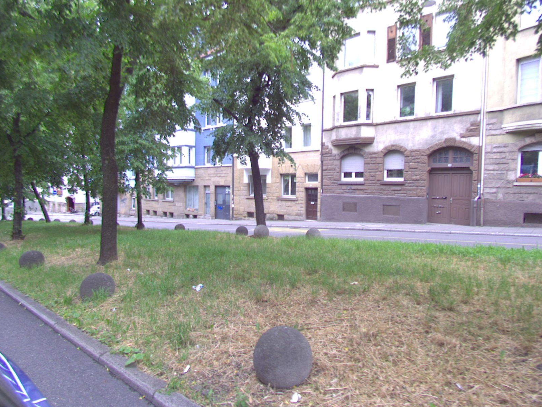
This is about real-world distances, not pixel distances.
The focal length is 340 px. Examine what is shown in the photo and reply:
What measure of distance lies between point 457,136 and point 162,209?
2764cm

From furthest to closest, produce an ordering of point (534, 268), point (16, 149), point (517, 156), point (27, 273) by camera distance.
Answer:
point (517, 156) > point (16, 149) > point (27, 273) > point (534, 268)

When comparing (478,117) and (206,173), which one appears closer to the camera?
(478,117)

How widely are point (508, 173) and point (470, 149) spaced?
1894 millimetres

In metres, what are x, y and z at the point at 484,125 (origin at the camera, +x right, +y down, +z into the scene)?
(9.79, -3.46, 15.21)

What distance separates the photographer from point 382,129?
18.5m

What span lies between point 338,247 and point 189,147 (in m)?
25.1

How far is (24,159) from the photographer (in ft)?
48.6

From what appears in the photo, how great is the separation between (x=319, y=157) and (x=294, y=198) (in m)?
3.35

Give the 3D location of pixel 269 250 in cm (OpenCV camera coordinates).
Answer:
(-2, 97, 715)

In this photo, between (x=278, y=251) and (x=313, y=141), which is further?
(x=313, y=141)

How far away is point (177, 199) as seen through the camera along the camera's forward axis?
3274 cm

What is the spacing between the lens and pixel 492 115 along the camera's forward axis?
1499 cm

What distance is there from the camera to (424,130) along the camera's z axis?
1701cm

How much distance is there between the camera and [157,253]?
7.84m

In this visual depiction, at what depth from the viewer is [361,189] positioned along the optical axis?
63.9 feet

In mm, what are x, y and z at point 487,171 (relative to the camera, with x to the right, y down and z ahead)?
(9875, -1419, 15170)

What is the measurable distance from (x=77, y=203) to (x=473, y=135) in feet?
186

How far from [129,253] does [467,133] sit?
50.5 ft

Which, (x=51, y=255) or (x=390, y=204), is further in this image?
(x=390, y=204)

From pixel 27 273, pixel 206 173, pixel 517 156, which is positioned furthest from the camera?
pixel 206 173

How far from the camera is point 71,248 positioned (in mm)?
10091

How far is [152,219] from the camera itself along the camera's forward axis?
3419cm
